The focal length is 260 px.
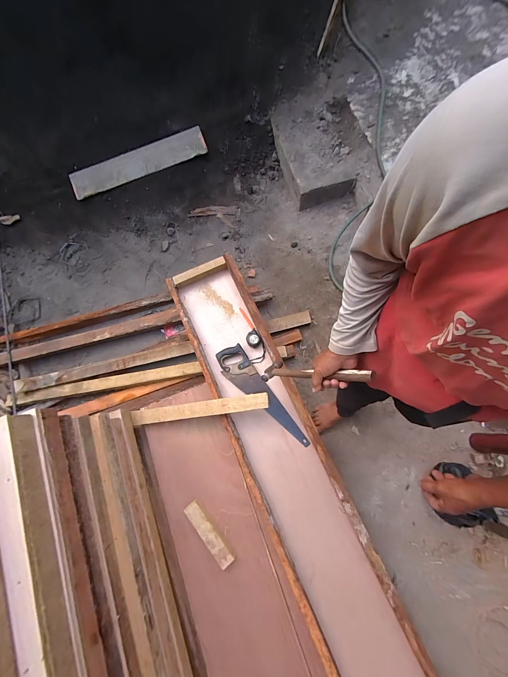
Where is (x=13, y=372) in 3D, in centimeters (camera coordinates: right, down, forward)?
(-119.0, 16.9, 130.4)

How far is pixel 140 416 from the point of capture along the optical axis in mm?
1028

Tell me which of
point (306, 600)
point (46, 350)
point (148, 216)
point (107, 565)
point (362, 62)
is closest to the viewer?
point (107, 565)

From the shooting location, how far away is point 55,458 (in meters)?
0.640

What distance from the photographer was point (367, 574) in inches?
36.76

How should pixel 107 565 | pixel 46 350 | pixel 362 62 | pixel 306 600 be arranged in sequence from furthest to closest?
pixel 362 62, pixel 46 350, pixel 306 600, pixel 107 565

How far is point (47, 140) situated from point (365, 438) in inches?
91.01

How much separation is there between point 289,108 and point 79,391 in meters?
1.881

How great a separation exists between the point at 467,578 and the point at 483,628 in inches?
6.29

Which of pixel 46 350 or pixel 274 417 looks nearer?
pixel 274 417

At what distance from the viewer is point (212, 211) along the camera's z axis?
1.489 metres

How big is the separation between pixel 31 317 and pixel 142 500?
1178 mm

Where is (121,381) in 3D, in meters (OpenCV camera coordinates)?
(-0.621, 0.203, 1.236)

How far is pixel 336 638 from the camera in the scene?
87.0 cm

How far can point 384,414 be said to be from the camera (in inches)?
47.11

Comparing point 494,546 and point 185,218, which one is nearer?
point 494,546

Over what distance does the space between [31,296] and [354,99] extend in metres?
2.139

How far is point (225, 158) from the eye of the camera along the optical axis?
152.1 cm

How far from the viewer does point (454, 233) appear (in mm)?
185

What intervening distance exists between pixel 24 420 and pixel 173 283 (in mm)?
702

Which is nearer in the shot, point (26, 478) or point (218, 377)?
point (26, 478)

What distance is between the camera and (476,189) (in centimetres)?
16.1

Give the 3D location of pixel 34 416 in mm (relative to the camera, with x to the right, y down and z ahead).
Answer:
(-530, 187, 636)
